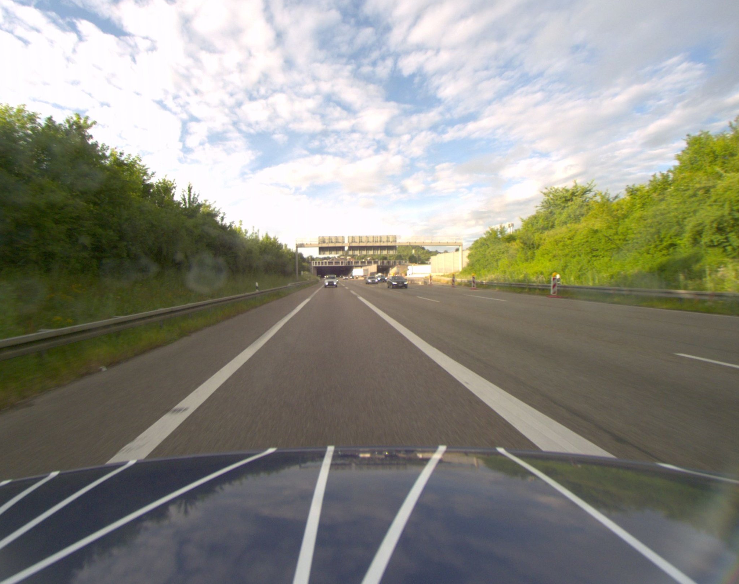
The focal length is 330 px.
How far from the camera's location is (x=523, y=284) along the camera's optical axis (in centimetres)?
2781

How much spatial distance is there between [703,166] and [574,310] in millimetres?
24302

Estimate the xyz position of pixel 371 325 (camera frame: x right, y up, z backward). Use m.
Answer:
(-0.04, -1.07, -10.76)

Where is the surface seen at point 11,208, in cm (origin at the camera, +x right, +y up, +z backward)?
(-1122, 260, -893)

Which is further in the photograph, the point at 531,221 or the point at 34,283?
the point at 531,221

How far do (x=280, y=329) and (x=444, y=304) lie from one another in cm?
947

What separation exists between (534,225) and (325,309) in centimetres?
4225

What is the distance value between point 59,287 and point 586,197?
5530cm

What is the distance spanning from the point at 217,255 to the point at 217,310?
17.3 meters

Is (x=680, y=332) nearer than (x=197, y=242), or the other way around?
(x=680, y=332)

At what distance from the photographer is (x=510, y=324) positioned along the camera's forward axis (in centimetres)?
1073

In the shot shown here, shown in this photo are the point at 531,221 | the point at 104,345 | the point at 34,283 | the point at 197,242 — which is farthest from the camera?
the point at 531,221

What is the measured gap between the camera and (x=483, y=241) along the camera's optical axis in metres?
54.0

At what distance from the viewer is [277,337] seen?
9100 millimetres

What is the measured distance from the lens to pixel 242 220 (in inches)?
1855

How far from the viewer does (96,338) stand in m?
6.03

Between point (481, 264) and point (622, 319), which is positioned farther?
point (481, 264)

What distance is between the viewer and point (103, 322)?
739cm

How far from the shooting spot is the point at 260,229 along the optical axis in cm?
5044

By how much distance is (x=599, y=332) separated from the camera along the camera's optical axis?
9351 mm

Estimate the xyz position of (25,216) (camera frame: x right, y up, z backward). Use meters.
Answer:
(-10.88, 2.38, -9.09)

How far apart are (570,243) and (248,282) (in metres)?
28.6

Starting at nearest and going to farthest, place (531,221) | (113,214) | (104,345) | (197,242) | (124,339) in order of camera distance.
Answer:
(104,345), (124,339), (113,214), (197,242), (531,221)
